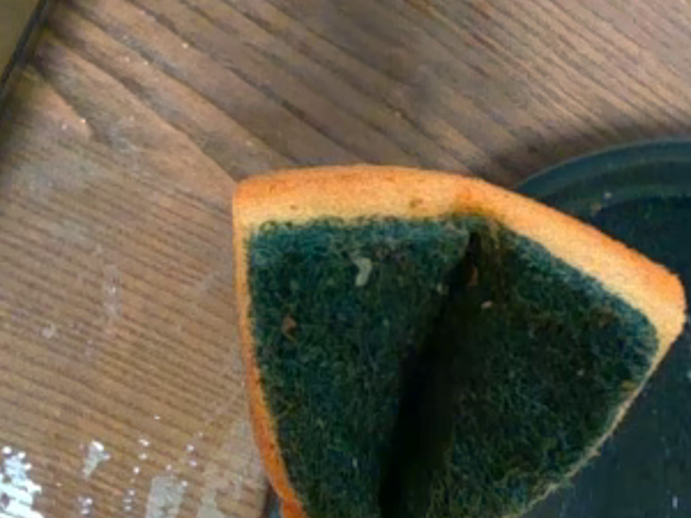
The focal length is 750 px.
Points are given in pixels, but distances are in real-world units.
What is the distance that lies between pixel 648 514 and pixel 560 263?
261 millimetres

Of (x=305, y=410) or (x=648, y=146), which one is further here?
(x=648, y=146)

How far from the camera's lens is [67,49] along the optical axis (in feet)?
0.82

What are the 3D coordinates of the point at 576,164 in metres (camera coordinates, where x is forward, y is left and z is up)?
(0.274, -0.085, 0.034)

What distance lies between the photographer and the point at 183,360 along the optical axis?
25.3 centimetres

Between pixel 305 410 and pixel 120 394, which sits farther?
pixel 120 394

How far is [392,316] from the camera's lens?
81 mm

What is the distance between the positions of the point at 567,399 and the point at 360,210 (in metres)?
0.03

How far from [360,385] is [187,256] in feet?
0.60

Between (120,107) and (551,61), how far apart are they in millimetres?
163

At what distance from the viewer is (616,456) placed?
0.29m

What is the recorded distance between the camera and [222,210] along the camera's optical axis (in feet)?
0.85

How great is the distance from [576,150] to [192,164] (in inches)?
5.89

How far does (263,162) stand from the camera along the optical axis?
264mm

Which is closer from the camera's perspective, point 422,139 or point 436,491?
point 436,491

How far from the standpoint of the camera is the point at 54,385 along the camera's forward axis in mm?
242

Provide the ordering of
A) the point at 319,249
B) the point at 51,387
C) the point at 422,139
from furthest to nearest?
the point at 422,139 > the point at 51,387 > the point at 319,249

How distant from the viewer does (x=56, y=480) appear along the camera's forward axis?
9.44 inches

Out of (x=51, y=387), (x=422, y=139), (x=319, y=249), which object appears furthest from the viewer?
(x=422, y=139)

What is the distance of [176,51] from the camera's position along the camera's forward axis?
258 millimetres

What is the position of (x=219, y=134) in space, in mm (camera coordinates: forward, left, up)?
(261, 42, 42)

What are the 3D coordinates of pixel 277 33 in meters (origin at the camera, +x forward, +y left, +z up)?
(0.268, 0.023, 0.078)
